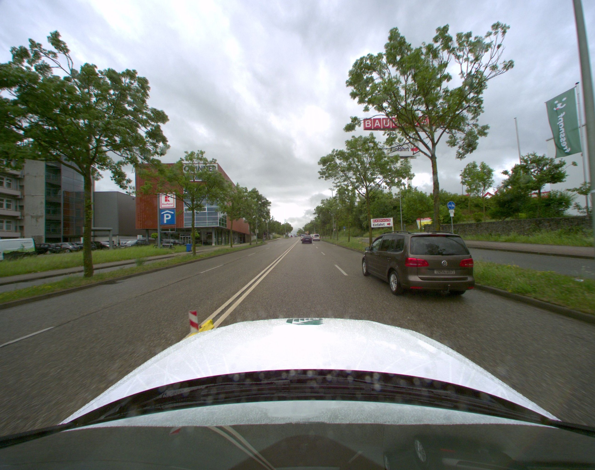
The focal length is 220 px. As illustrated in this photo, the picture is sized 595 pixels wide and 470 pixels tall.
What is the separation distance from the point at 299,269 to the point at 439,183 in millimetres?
7064

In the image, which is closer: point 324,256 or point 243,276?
point 243,276

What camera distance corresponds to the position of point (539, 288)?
498cm

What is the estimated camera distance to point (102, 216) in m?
55.9

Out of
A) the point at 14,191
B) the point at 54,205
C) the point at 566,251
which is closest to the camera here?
the point at 566,251

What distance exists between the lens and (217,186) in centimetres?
1908

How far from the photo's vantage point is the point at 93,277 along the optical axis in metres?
9.49

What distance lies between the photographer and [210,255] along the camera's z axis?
2000 centimetres

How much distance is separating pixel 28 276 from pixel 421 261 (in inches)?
756

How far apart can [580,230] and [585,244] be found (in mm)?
2082

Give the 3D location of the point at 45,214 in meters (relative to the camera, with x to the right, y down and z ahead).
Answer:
(-54.83, -3.95, 47.59)

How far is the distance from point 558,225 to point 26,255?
35182 mm

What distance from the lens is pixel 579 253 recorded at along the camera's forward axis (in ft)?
27.8

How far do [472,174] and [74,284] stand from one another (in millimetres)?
36452

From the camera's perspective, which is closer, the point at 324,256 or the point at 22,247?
the point at 324,256

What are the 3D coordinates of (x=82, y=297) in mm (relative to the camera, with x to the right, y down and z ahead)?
(-6689, 1906, 6785)

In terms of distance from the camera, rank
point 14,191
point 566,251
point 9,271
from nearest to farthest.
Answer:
point 566,251
point 9,271
point 14,191

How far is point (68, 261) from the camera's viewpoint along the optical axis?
1609cm

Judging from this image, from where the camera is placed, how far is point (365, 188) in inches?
744

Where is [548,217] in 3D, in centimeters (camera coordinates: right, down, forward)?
(1495, -95, 1349)

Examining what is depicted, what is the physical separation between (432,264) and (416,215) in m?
29.8

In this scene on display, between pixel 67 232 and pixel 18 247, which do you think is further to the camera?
pixel 67 232

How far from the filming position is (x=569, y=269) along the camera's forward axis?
5571 millimetres
